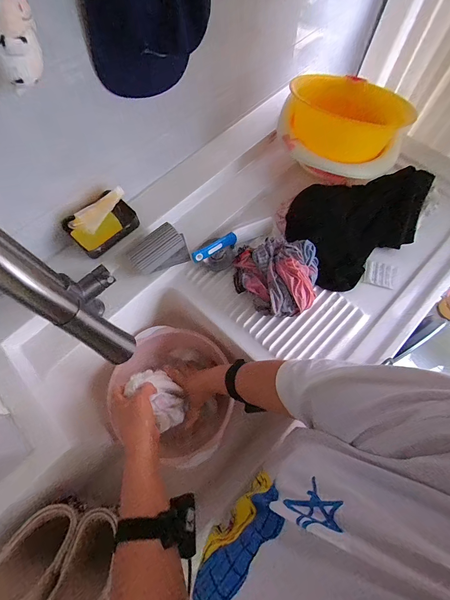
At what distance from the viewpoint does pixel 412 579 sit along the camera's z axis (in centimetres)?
16.1

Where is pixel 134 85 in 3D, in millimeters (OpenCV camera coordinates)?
(-141, -334, 440)

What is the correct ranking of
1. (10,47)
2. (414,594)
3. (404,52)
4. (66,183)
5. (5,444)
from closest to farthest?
(414,594) < (10,47) < (5,444) < (66,183) < (404,52)

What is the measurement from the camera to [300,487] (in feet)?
0.87

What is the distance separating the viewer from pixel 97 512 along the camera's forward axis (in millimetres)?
476

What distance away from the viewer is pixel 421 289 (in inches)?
22.07

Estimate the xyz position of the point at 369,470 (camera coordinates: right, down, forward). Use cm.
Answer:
(12.1, 14.3, 23.7)

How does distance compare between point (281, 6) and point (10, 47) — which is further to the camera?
point (281, 6)

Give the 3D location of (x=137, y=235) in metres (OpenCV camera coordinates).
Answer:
(-0.194, -0.142, 0.623)

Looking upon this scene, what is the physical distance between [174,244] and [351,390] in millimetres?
414

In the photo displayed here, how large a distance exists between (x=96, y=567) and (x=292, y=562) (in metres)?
0.37

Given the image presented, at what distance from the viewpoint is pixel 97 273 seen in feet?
1.71

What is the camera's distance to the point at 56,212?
21.38 inches

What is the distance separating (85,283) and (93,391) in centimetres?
25.2

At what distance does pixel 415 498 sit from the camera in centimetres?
19.5

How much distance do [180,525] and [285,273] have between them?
42.3 centimetres

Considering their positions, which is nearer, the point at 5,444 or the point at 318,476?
the point at 318,476

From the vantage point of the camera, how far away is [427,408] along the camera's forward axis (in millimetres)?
233

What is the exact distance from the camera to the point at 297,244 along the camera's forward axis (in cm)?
55.2

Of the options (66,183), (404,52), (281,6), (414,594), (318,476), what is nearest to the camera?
(414,594)

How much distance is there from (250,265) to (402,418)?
38.0 cm

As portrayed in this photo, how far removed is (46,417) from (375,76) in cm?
102.1

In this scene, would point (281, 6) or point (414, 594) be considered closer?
point (414, 594)
